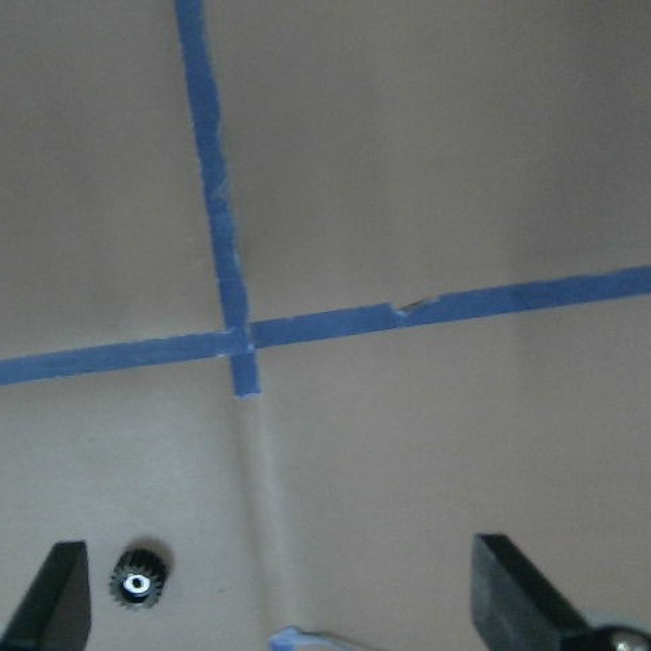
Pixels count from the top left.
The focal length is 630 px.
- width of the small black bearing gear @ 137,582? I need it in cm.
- 2.0 cm.
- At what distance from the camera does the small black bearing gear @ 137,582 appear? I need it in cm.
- 25.2 cm.
